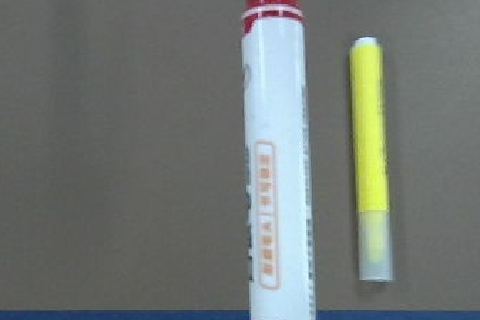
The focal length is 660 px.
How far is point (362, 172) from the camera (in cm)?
35.2
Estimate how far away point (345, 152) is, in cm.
36.3
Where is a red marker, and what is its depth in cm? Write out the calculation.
Pixel: (284, 305)
Edge pixels: (251, 249), (312, 247)
Apparent size = sqrt((312 - 251)^2 + (249 - 247)^2) = 61 px
Real size ≈ 1.3 cm
Distance from the camera = focal length * real size / apparent size = 660 * 1.3 / 61 = 14.1 cm
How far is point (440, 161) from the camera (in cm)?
36.0
